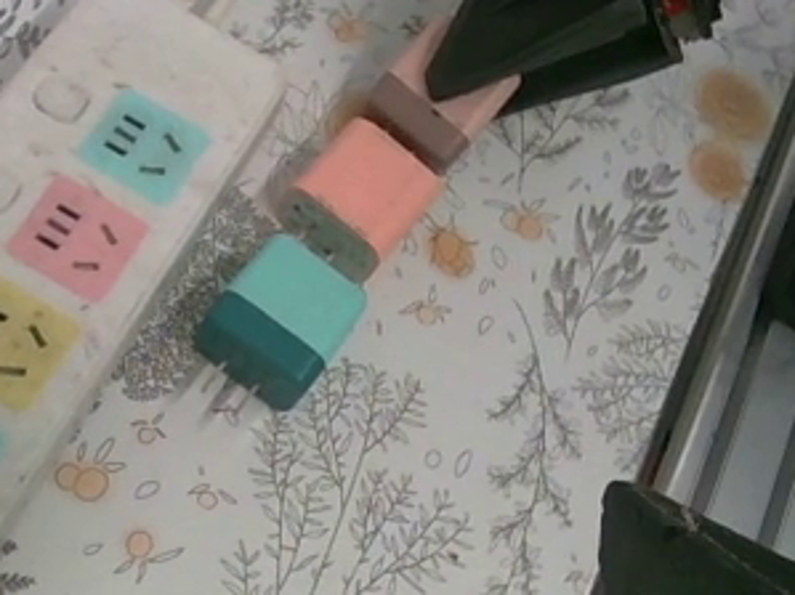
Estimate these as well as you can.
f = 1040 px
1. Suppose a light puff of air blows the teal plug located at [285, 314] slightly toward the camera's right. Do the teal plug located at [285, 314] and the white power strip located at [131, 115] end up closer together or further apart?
further apart
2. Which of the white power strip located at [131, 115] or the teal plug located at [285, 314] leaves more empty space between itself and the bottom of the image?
the white power strip
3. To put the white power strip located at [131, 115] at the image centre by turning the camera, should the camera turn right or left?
left
